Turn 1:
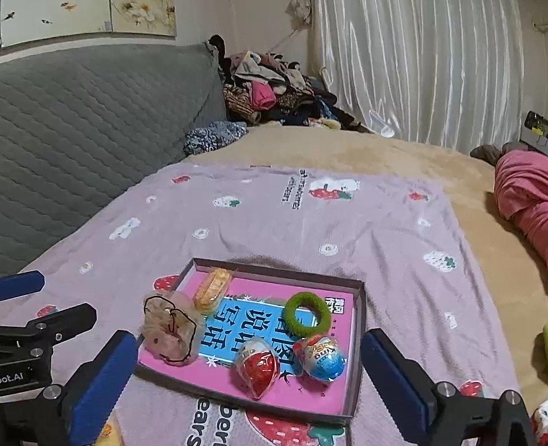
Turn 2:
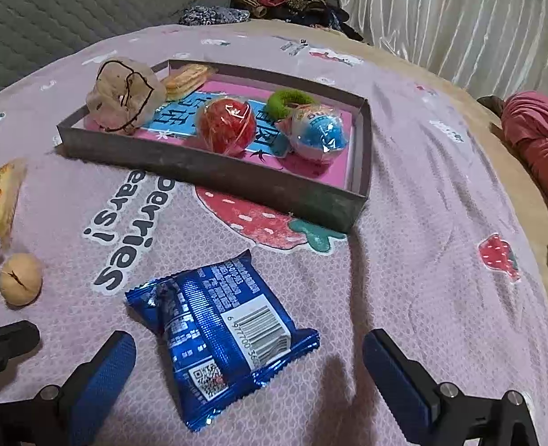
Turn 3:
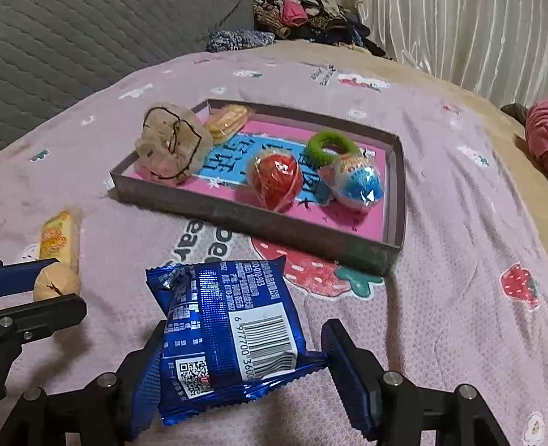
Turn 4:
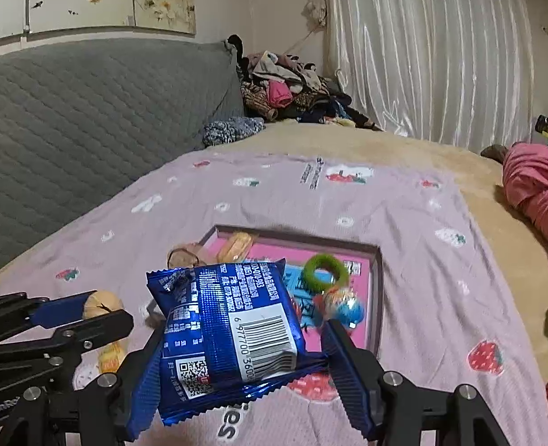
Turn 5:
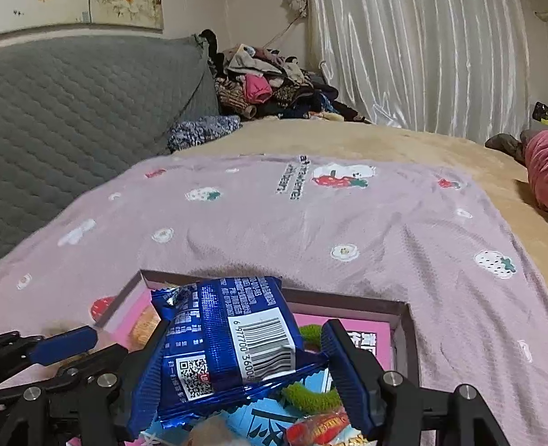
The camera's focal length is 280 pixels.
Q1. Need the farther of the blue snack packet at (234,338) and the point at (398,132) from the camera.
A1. the point at (398,132)

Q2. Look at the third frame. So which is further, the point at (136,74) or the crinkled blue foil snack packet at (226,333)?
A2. the point at (136,74)

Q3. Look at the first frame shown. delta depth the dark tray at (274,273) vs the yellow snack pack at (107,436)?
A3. approximately 26.2 centimeters

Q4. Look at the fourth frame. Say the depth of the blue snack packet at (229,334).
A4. approximately 9.2 centimeters

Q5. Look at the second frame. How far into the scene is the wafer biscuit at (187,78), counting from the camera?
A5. approximately 30.7 centimeters

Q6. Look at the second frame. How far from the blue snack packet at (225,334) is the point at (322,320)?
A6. approximately 6.0 centimeters

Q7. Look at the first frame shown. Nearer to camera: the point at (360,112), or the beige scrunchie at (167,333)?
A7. the beige scrunchie at (167,333)

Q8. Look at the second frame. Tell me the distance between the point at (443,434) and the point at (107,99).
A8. approximately 34.4 centimeters

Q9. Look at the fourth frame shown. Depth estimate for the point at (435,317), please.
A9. approximately 32.8 centimeters

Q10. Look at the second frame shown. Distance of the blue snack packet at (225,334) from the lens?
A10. approximately 10.3 centimeters

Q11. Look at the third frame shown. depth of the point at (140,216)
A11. approximately 25.8 centimeters

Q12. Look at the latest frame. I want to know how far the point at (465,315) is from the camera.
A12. approximately 23.7 centimeters

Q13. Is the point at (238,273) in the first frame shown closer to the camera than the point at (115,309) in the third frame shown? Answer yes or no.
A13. no

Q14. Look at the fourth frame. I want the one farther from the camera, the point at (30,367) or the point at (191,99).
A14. the point at (191,99)

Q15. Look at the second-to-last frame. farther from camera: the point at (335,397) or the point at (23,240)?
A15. the point at (23,240)

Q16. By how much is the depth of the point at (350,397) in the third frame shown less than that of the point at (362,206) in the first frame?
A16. 60.0 centimeters

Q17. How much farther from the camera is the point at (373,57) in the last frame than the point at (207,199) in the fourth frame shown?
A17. 116.8 centimeters

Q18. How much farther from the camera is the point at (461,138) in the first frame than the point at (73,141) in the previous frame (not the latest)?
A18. 147.4 centimeters

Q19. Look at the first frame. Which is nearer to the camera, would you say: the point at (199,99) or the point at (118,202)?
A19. the point at (118,202)

